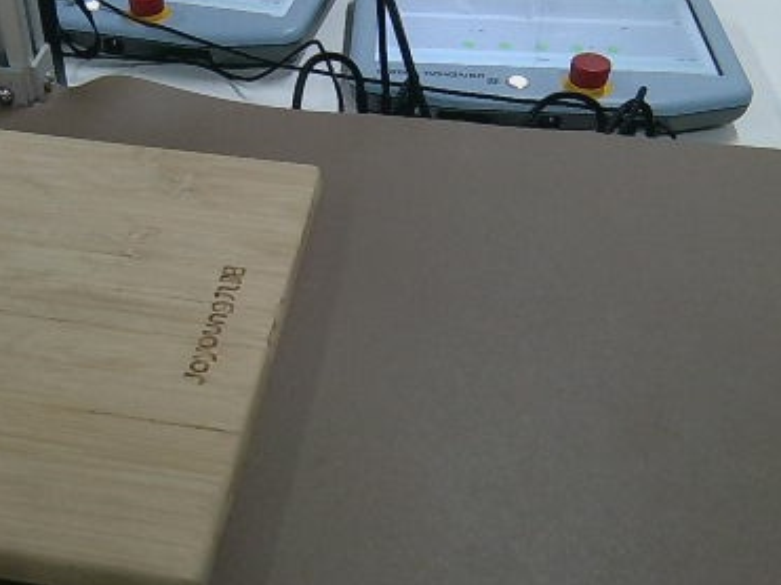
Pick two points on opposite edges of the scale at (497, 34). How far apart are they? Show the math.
Physical size ≈ 29.5 cm
Opposite edges: (350, 38), (733, 52)
Size in pixels = √((733 − 350)² + (52 − 38)²) = 383 px
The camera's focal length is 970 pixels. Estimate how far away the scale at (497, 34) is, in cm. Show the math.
Distance = focal length × physical size ÷ size in pixels = 970 × 29.5 ÷ 383 = 74.7 cm
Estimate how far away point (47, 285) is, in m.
0.411
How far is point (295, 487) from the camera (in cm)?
35.7
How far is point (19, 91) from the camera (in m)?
0.527
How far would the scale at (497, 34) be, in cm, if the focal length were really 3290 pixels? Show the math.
Distance = focal length × physical size ÷ size in pixels = 3290 × 29.5 ÷ 383 = 253.4 cm
